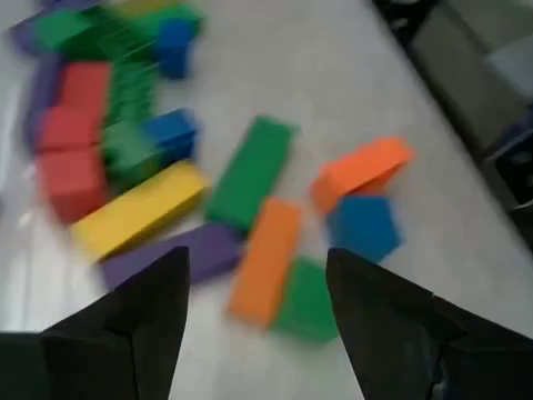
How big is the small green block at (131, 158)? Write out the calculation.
Physical size ≈ 3.6 cm
Opposite edges: (114, 125), (142, 180)
Size in pixels = sqrt((142 - 114)^2 + (180 - 125)^2) = 62 px
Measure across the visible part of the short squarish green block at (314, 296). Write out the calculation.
Physical size ≈ 3.6 cm
Opposite edges: (302, 337), (322, 269)
Size in pixels = sqrt((322 - 302)^2 + (337 - 269)^2) = 71 px
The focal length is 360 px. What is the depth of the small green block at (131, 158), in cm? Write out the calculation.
Distance from the camera = focal length * physical size / size in pixels = 360 * 3.6 / 62 = 20.9 cm
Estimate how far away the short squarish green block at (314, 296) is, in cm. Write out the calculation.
Distance from the camera = focal length * physical size / size in pixels = 360 * 3.6 / 71 = 18.3 cm
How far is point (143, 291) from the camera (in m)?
0.075
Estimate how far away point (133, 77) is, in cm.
24.6
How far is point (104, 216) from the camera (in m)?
0.192
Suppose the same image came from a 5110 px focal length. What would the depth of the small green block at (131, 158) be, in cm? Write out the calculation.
Distance from the camera = focal length * physical size / size in pixels = 5110 * 3.6 / 62 = 296.7 cm
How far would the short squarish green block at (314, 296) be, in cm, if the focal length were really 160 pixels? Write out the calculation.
Distance from the camera = focal length * physical size / size in pixels = 160 * 3.6 / 71 = 8.1 cm
